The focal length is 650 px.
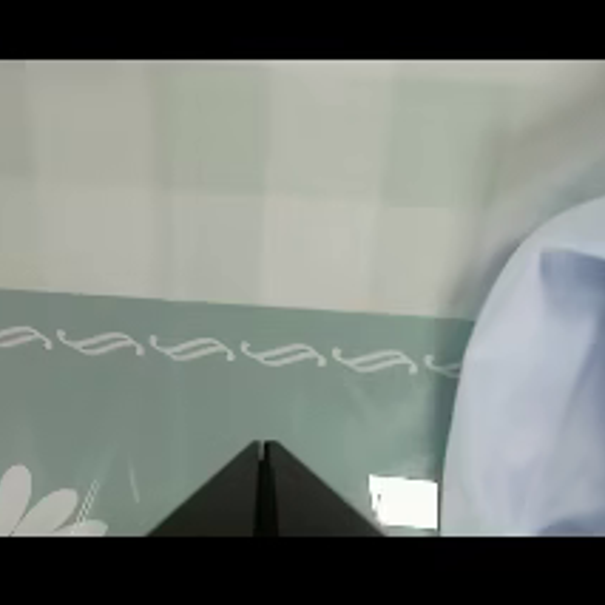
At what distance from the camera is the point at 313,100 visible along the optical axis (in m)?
0.234

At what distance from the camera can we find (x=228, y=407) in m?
0.278

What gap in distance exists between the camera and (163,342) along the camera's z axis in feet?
0.870

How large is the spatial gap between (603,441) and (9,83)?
27.9 cm

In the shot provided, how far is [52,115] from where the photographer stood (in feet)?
0.753

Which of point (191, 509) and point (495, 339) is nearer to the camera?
point (191, 509)

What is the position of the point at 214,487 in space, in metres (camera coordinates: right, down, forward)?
(-0.021, 0.045, 0.154)

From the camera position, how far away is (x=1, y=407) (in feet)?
0.890

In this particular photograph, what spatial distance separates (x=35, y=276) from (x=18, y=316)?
0.019 metres

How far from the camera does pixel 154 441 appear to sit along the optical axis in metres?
0.281

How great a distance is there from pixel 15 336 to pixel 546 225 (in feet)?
0.703

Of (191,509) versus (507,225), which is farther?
(507,225)

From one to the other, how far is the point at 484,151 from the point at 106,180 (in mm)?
139

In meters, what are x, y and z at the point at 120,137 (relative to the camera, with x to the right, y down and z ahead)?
(-0.066, -0.059, 0.234)

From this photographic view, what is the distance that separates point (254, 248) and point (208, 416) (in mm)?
78

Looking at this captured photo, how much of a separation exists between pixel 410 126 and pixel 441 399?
0.115m

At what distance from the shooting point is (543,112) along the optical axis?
0.242m

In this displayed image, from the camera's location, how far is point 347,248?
0.255m

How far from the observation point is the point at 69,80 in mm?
225

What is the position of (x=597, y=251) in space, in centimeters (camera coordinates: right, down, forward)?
(11.3, -1.9, 26.0)
